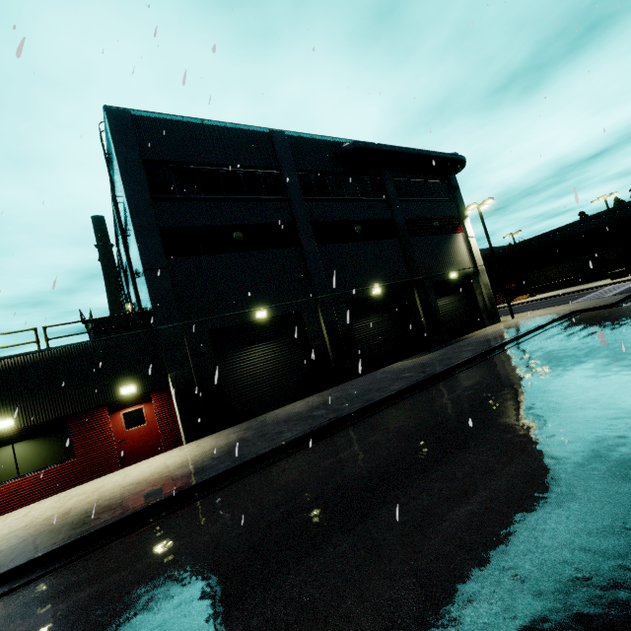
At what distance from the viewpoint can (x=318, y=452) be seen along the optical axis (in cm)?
873

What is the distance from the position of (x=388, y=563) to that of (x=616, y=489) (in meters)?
3.28

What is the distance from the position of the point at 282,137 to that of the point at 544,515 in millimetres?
19829

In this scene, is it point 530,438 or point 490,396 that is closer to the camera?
point 530,438

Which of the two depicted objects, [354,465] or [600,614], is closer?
[600,614]

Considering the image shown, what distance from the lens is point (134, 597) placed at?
479cm

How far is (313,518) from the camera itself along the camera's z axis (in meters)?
5.61

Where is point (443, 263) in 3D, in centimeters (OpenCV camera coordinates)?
(969, -393, 2395)

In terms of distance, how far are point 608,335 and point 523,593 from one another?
13.9m

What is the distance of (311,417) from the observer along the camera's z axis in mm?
11664

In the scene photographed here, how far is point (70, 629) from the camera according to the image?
449cm

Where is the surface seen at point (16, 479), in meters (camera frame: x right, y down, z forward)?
(-9.82, 5.39, 10.35)

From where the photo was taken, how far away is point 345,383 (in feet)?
55.9

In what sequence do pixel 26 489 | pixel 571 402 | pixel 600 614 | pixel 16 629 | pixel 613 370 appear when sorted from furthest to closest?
pixel 26 489 → pixel 613 370 → pixel 571 402 → pixel 16 629 → pixel 600 614

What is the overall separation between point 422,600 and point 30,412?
1321 centimetres

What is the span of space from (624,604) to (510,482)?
7.37 feet

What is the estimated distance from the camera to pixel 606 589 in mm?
3057

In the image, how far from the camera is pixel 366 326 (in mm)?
19422

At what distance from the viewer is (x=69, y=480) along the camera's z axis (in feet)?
36.0

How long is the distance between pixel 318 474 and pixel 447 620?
4.36 metres

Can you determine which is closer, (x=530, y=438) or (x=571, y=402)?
(x=530, y=438)

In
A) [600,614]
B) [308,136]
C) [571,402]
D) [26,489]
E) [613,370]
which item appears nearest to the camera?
[600,614]

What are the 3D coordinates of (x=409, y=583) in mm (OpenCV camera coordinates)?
(1112, 3162, 3727)
